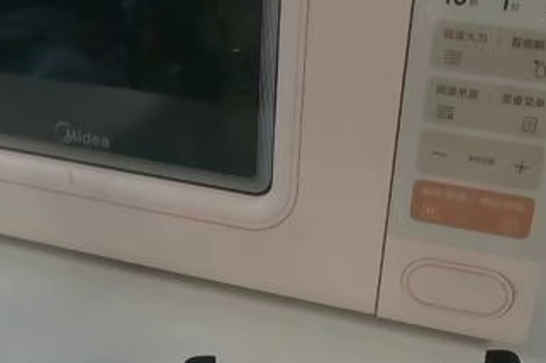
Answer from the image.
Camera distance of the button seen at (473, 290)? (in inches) 13.7 in
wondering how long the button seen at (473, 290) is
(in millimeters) 57 mm
